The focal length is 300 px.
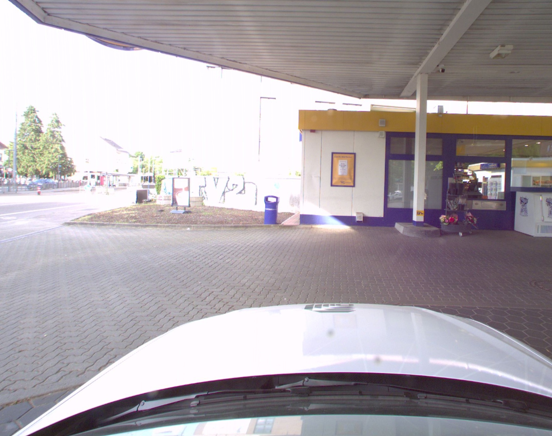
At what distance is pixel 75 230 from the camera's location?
1151cm

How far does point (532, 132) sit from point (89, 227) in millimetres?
14927

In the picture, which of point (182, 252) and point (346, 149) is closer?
point (182, 252)

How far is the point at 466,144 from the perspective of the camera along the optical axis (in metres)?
9.89

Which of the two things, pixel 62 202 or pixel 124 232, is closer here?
pixel 124 232

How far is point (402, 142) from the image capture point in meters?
8.69

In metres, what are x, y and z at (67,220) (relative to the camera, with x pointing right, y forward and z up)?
(-8.55, 14.37, -0.01)

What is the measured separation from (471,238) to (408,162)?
2.89 m

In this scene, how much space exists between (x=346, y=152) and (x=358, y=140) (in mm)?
534

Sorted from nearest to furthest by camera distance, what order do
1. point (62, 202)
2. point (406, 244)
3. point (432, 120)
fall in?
point (406, 244)
point (432, 120)
point (62, 202)

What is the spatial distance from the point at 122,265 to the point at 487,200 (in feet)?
31.2

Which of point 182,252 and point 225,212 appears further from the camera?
point 225,212

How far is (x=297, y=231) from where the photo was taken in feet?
28.8

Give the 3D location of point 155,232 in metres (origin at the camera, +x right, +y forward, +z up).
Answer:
(-3.57, 10.11, -0.38)

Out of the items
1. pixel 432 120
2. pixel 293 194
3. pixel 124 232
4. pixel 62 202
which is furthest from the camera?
pixel 62 202

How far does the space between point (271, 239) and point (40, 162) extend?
266 feet

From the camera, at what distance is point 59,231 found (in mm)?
11386

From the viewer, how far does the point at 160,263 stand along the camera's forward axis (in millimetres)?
6339

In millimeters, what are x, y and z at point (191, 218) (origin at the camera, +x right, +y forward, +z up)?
(-2918, 11595, 19)

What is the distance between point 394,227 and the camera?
8672 mm

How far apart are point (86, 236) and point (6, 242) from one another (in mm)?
1756

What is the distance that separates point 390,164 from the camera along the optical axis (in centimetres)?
880

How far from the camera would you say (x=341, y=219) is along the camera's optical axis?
9.24 meters
